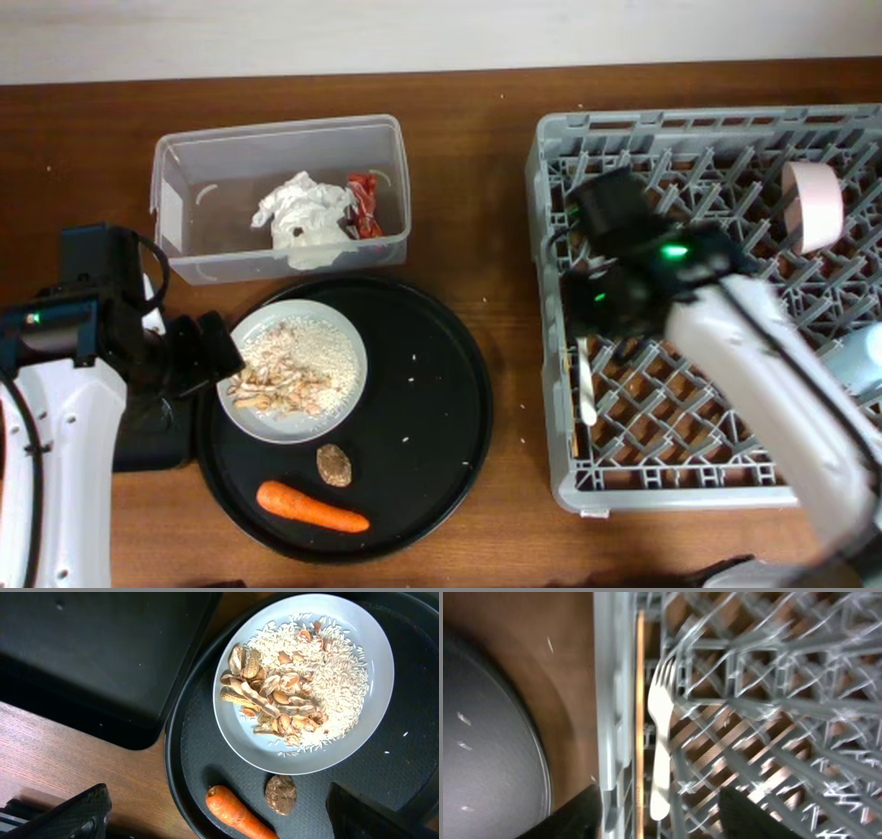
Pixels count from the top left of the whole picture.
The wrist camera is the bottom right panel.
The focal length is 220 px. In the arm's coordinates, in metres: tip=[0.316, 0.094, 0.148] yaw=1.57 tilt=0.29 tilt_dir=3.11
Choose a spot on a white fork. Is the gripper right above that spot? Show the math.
White fork: at (659, 729)
Spot straight below the gripper: (659, 734)
Error right in the image: about -0.001 m
Error up in the image: about 0.004 m
Image right, in the arm's axes = (cos(yaw), sin(yaw)) = (cos(1.57), sin(1.57)) = (0.001, 1.000)
Image up, in the arm's axes = (-sin(yaw), cos(yaw)) = (-1.000, 0.001)
Move = error right * image right + error up * image up = -0.001 * (0.001, 1.000) + 0.004 * (-1.000, 0.001) = (-0.004, -0.001) m
Target = tip + move = (0.316, 0.094) + (-0.004, -0.001) = (0.312, 0.093) m
Length of the move = sqrt((-0.004)^2 + (-0.001)^2) = 0.004 m
Lined up (within 0.02 m)? 0.004 < 0.02, so yes
